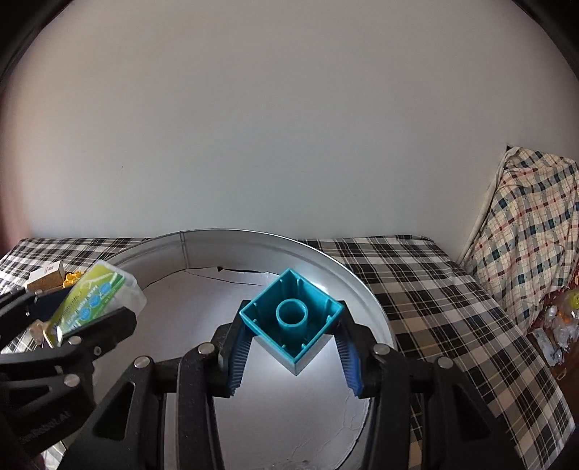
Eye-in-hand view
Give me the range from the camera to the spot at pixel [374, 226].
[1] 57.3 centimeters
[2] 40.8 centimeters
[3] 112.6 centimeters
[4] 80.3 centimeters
2
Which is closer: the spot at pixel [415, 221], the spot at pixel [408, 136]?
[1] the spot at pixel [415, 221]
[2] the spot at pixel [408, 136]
2
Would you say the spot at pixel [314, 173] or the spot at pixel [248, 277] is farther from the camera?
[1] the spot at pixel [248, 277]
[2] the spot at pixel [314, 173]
2
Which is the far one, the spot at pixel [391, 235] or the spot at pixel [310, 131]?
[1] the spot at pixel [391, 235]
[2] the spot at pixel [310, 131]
1
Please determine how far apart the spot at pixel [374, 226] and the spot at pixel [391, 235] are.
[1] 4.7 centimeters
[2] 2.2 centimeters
1
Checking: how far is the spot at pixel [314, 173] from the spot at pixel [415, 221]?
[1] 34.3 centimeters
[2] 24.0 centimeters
2
